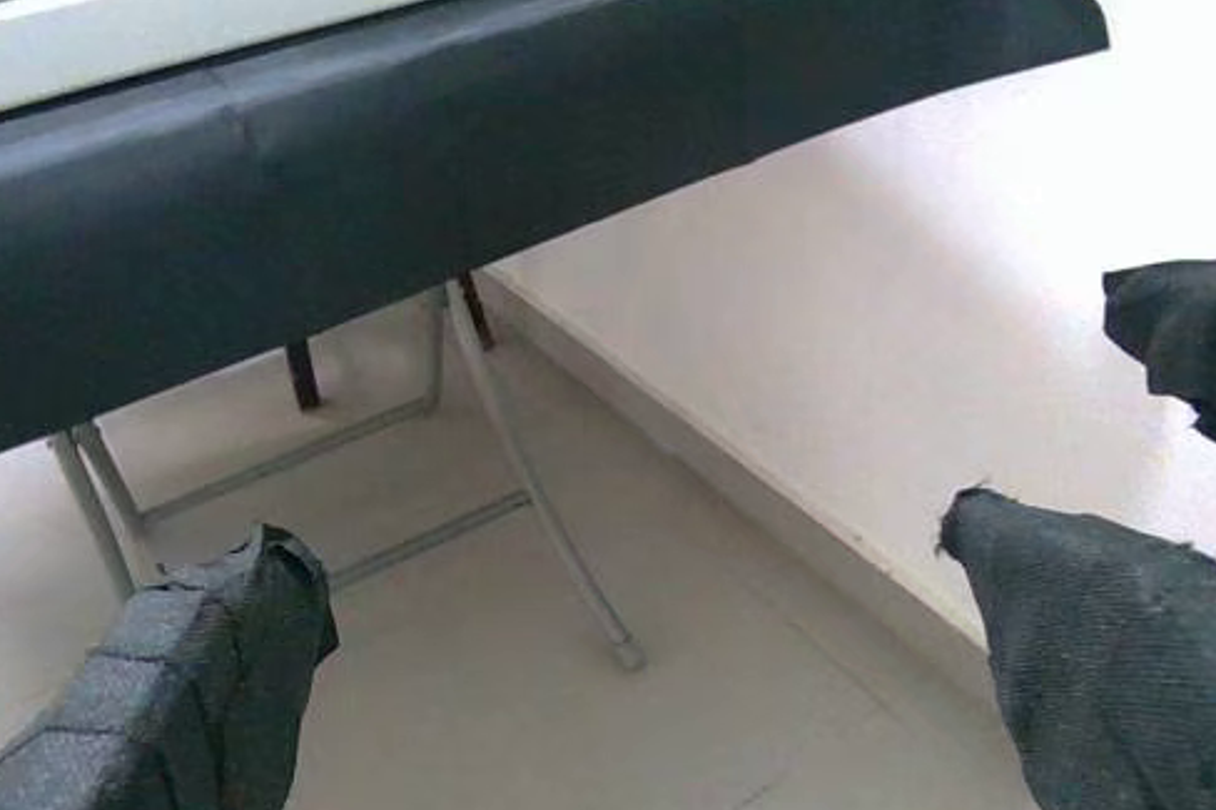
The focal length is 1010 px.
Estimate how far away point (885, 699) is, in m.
1.01
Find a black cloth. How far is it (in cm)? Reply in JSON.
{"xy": [6, 277], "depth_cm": 41.3}
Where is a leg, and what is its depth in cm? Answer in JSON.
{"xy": [631, 656], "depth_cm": 108.0}
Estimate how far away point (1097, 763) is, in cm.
7.8
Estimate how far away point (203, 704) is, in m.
0.07
